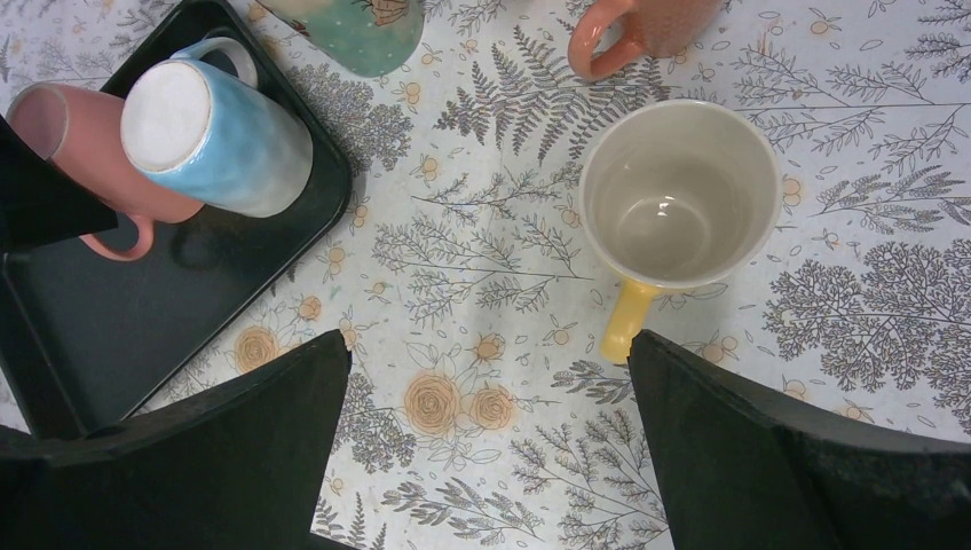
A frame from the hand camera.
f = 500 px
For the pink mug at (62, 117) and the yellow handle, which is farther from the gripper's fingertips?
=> The pink mug
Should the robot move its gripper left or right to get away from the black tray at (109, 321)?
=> Right
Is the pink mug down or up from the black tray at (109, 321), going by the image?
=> Up
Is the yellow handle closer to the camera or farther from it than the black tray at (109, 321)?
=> Closer
